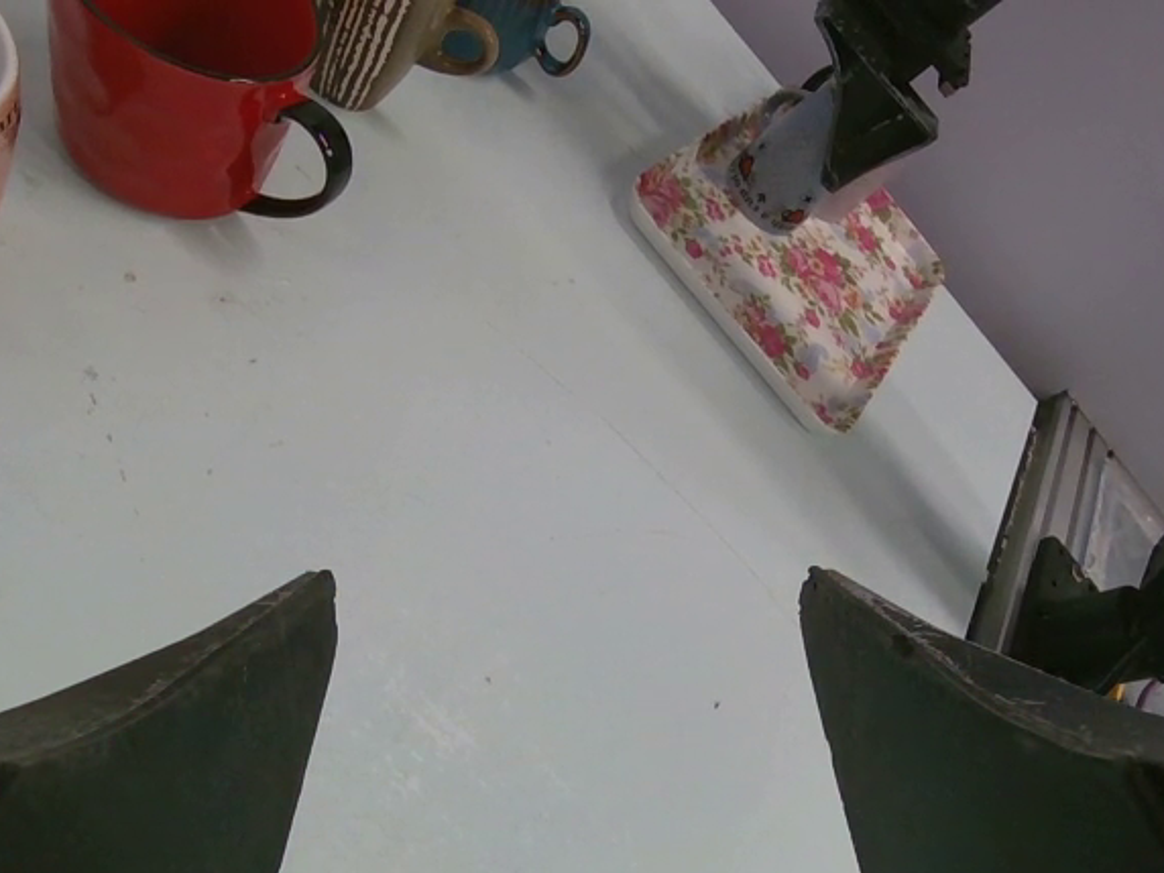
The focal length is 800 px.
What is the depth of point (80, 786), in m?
0.073
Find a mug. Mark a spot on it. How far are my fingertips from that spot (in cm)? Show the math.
Where the fingertips would meet: at (568, 589), depth ≈ 14.9 cm
Mug: at (180, 96), depth ≈ 27.3 cm
Forward = object depth - fingertip depth = 27.3 - 14.9 = 12.4 cm
Right of the fingertips ≈ -13.7 cm
Down from the fingertips ≈ -15.6 cm
Straight-line distance = sqrt(forward^2 + right^2 + down^2) = sqrt(12.4^2 + (-13.7)^2 + (-15.6)^2) = 24.2 cm
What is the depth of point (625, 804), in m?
0.345
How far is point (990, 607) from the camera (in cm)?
55.6
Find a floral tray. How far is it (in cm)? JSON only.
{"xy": [823, 304], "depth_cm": 58.2}
